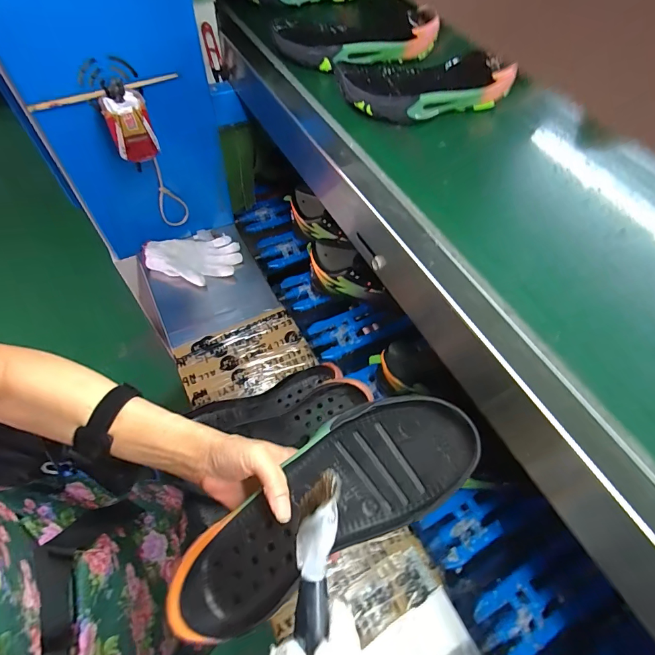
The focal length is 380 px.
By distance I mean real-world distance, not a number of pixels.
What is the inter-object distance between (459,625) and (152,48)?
1036mm

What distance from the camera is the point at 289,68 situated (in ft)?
1.955

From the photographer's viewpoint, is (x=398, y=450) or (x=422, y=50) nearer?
(x=398, y=450)

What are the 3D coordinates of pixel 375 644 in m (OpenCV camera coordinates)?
(0.069, 0.454, 0.538)

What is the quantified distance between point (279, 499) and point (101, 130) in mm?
670

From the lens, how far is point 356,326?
0.821m

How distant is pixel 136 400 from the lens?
374 mm

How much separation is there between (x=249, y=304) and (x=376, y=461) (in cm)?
59.4

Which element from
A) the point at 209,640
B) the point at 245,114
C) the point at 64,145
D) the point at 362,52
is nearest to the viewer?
the point at 209,640

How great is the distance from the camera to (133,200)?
2.520 ft

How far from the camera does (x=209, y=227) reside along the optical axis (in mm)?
918

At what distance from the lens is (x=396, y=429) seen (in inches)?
13.16

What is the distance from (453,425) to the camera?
317 millimetres

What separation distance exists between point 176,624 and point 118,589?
12.4cm

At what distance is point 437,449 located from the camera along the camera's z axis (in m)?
0.321

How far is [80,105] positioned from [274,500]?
667mm

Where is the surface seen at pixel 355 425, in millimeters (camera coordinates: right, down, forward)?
(25, 89, 342)

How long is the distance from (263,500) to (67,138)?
2.219 feet

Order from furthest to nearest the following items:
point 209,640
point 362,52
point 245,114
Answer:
point 245,114 > point 362,52 > point 209,640

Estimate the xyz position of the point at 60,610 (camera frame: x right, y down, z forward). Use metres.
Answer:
(-0.226, 0.239, 0.318)

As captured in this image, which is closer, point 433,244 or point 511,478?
point 433,244

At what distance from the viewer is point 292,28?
0.601m
